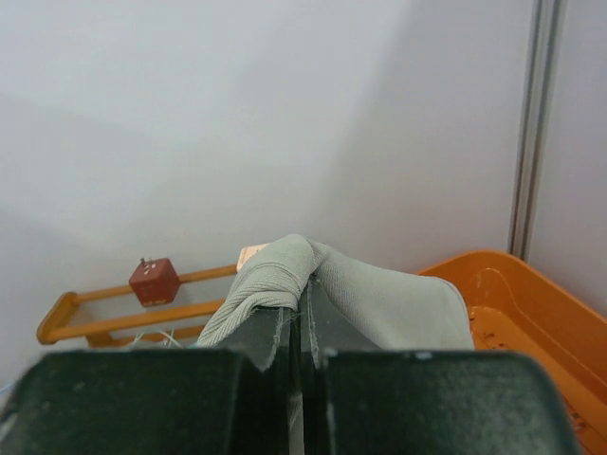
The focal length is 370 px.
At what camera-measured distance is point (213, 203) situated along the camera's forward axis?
2.088ft

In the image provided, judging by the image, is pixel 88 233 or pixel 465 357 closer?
pixel 465 357

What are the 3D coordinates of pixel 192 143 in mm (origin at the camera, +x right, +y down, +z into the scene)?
(-171, -132, 576)

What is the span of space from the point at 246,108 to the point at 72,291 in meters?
0.49

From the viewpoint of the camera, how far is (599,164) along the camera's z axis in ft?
1.68

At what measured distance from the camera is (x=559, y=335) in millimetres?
633

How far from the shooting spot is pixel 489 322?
2.454 feet

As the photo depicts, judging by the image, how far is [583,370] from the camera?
60.2 cm

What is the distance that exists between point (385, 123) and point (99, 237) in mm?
527

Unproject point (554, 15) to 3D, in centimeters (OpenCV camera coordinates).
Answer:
(35.6, -30.0, 51.8)

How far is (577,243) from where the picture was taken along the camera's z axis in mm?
596

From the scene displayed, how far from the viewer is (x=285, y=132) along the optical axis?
58.3cm

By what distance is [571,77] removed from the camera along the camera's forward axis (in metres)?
0.52

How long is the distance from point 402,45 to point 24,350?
931 millimetres

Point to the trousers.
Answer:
(380,294)

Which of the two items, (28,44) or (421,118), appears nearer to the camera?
(28,44)

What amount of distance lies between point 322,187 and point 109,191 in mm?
354

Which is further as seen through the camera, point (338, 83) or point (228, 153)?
point (228, 153)
